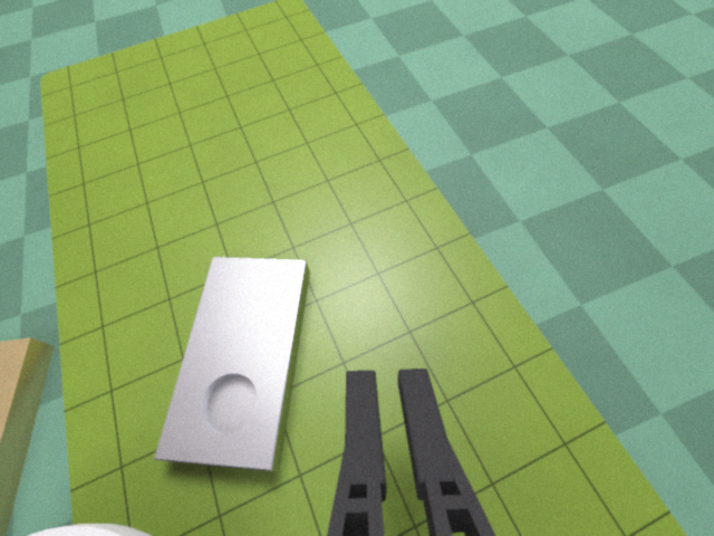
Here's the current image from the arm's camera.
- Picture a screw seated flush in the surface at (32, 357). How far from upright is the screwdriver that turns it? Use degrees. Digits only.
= 90
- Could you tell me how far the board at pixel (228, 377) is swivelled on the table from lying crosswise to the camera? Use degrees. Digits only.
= 85
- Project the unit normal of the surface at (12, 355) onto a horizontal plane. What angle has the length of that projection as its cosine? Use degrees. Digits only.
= 90
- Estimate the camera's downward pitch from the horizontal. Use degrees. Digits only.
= 62
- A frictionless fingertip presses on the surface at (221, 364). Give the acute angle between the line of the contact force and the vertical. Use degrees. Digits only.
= 0
